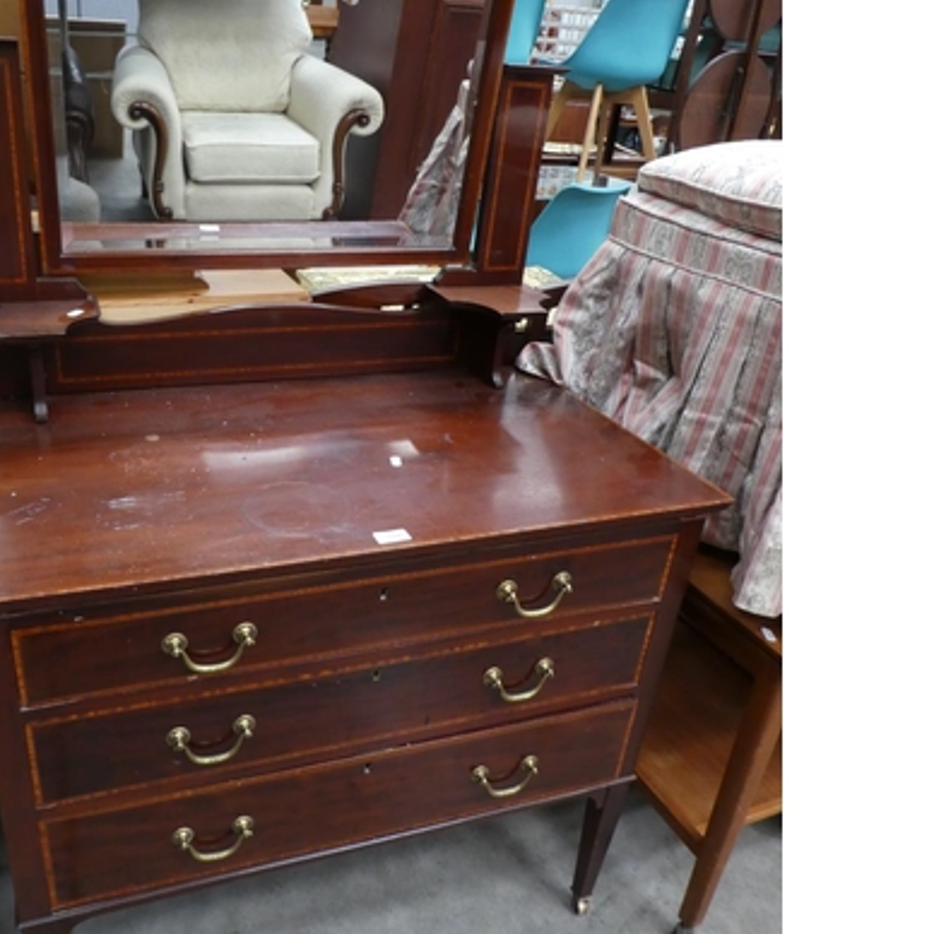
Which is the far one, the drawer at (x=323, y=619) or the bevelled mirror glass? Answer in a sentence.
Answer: That's the bevelled mirror glass.
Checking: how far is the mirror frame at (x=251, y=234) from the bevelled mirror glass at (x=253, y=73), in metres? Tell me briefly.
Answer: About 0.2 m.
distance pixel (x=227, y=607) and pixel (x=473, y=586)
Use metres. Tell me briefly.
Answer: Estimated: 0.3 m.
